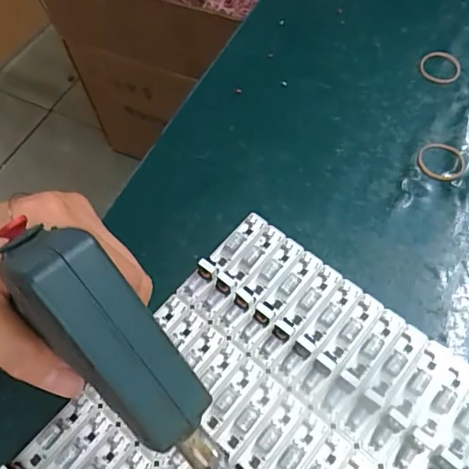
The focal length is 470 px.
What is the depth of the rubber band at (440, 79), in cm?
37.2
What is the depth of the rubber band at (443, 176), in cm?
33.1
